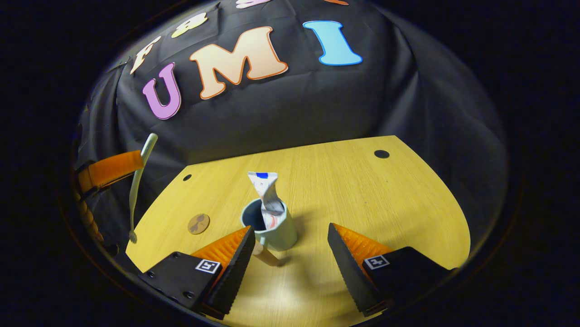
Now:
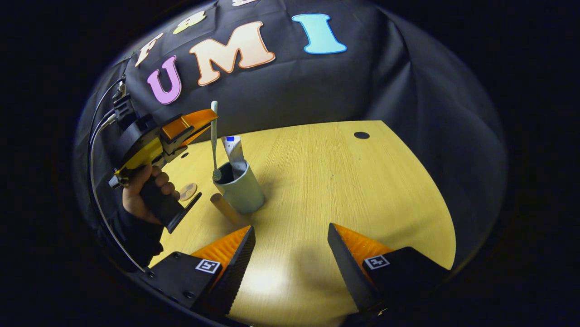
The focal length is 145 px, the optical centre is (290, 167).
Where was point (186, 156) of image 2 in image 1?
[189, 179]
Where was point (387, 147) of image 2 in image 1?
[408, 165]
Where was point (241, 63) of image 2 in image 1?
[249, 74]
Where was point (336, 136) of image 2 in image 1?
[357, 157]
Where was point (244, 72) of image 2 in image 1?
[253, 84]
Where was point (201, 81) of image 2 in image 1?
[204, 94]
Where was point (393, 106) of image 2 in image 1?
[404, 119]
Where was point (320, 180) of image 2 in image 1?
[354, 209]
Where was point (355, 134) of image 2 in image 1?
[375, 153]
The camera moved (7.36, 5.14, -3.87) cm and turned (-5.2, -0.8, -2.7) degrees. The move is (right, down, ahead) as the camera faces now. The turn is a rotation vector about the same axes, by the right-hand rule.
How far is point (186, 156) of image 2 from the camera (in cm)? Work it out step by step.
Same point in image 1: (189, 179)
Lens distortion: too large to triangulate
Depth ~ 64.3 cm
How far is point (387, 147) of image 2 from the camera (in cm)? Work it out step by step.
Same point in image 1: (408, 165)
Lens distortion: too large to triangulate
Depth ~ 37.8 cm
